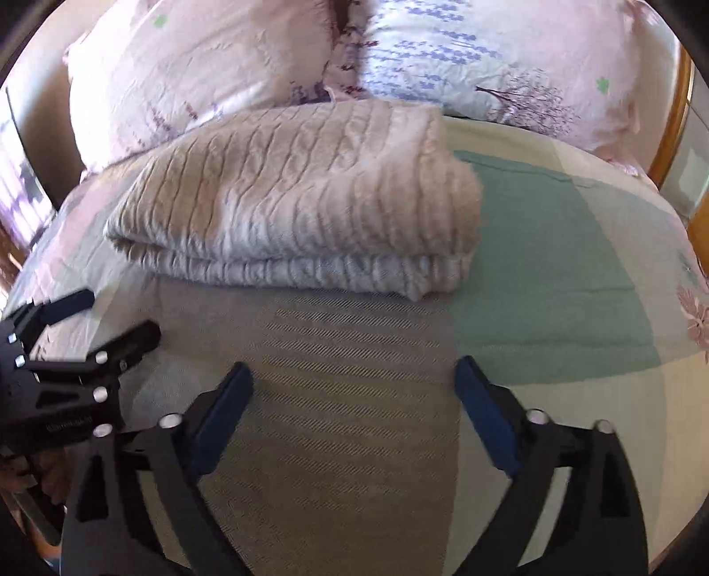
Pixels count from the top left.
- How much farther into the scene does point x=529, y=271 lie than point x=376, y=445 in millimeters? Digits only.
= 40
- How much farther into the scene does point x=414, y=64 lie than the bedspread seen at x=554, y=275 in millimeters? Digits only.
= 95
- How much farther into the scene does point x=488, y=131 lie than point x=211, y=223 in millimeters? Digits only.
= 120
